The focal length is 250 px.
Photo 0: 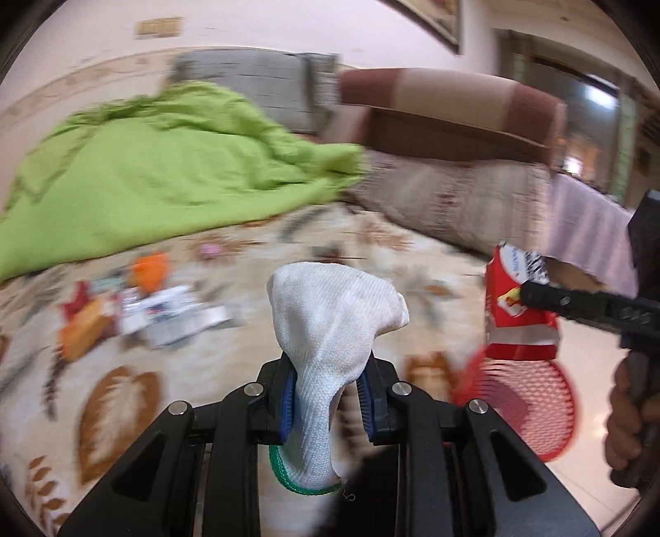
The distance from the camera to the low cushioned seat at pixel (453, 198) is 58.2 centimetres.
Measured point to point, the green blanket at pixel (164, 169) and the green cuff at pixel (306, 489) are 69.7 centimetres apart.
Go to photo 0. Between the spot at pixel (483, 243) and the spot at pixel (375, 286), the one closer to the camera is the spot at pixel (375, 286).
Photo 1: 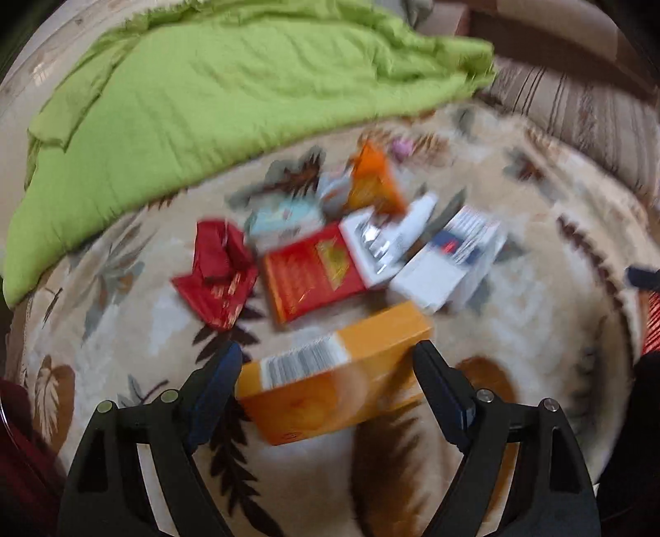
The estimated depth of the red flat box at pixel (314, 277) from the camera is 16.9 centimetres.
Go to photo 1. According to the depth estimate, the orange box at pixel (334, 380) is 11.0 centimetres from the camera.
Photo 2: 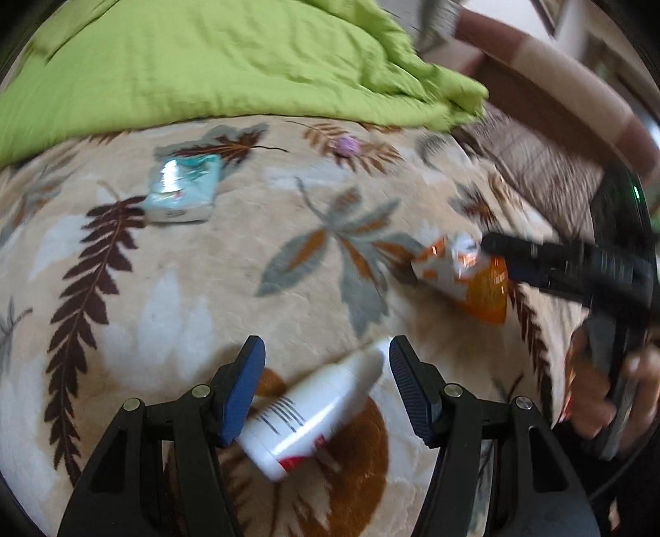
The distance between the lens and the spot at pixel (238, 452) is 9.4 centimetres.
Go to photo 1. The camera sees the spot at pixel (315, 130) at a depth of 34.3 centimetres.
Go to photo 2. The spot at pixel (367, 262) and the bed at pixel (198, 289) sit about 12.1 centimetres from each other.
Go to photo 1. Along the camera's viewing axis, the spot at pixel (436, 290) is 13.9 centimetres out.
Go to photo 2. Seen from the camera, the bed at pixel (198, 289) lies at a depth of 14.1 centimetres.
